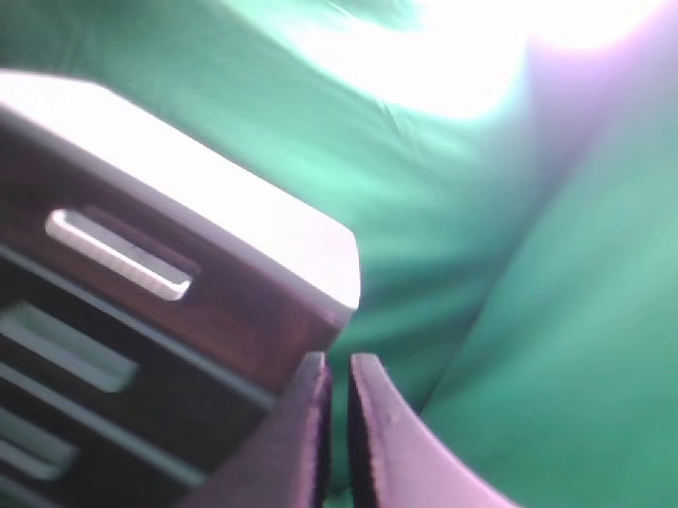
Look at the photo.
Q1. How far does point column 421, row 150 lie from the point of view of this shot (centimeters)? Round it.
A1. 57 cm.

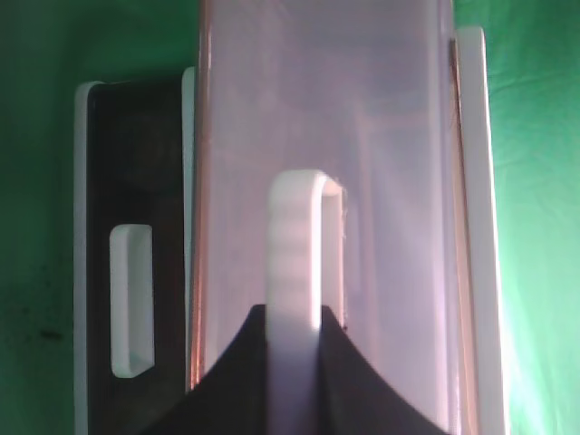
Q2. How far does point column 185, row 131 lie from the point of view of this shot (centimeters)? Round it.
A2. 29 cm.

